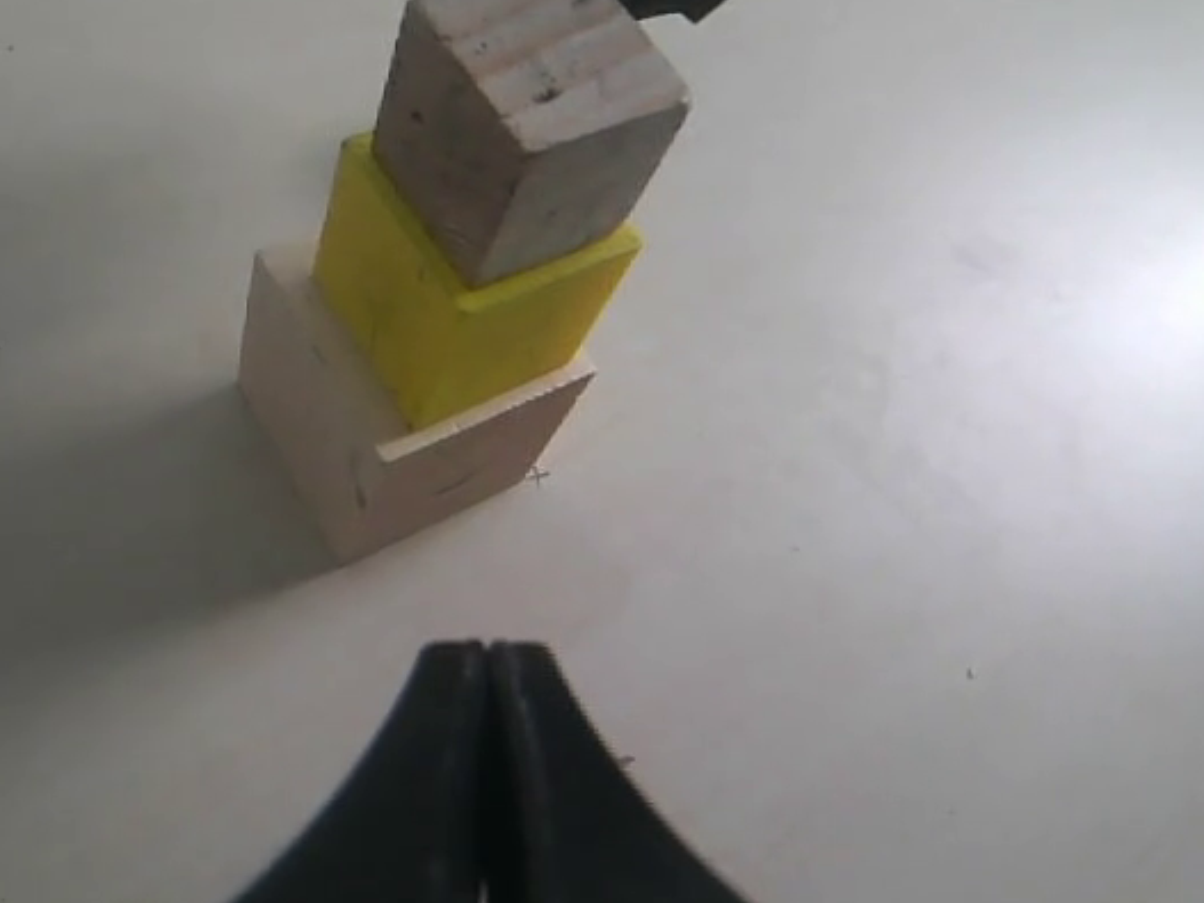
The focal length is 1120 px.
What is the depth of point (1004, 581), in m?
0.44
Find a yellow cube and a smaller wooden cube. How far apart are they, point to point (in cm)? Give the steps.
Yellow cube: at (446, 341), depth ≈ 28.2 cm
Smaller wooden cube: at (375, 478), depth ≈ 32.2 cm
Gap in the image plane ≈ 4.2 cm
Depth gap = 32.2 − 28.2 = 4.0 cm
Straight-line distance = √(gap in the image plane² + depth gap²) = √(4.2² + 4.0²) = 5.8 cm
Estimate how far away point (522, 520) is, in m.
0.40
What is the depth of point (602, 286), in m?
0.31
